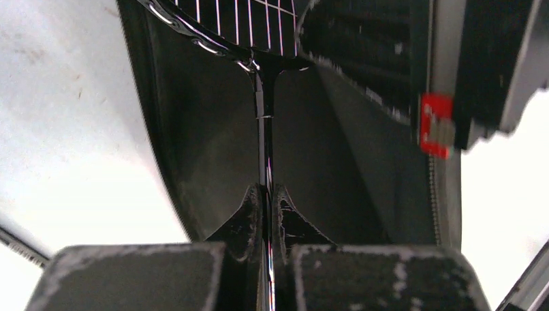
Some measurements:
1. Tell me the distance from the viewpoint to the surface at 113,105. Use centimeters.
approx. 18.1 cm
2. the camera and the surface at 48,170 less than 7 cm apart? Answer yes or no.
no
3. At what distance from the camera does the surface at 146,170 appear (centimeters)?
approx. 19.0 cm
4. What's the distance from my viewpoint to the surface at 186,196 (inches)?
approx. 7.8 in
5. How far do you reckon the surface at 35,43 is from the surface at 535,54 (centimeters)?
approx. 22.2 cm
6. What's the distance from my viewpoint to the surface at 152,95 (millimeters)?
approx. 188 mm
